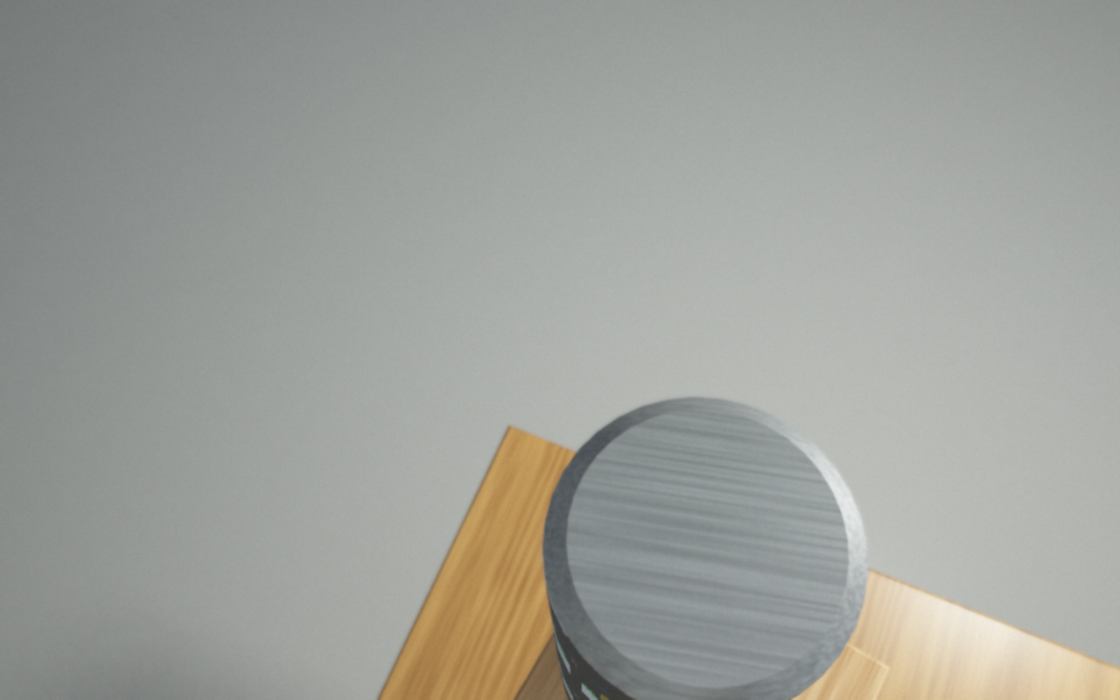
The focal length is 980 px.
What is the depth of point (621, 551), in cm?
15.6
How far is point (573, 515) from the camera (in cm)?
15.9
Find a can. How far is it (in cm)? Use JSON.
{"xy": [701, 557], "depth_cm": 15.6}
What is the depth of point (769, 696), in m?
0.149
